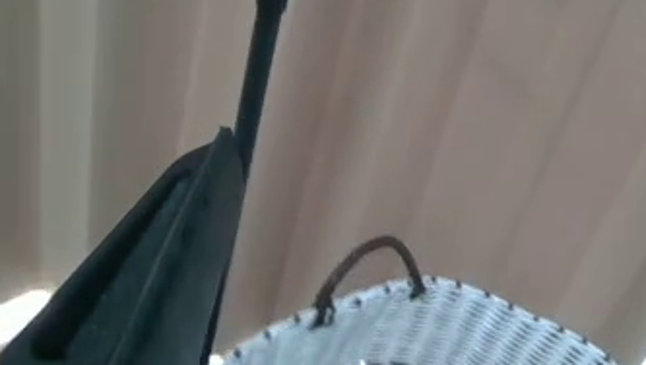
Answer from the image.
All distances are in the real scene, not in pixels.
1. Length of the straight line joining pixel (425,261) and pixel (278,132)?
Just about 13.2 inches.
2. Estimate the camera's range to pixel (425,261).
Somewhere near 40.6 inches.
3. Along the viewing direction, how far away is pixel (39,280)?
Maybe 44.7 inches.
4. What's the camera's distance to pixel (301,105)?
Close to 34.4 inches.
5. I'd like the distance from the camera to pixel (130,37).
Pixel (130,37) sits about 33.9 inches away.
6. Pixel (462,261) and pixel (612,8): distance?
It comes to 18.2 inches.
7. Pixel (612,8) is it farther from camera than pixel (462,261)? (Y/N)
N
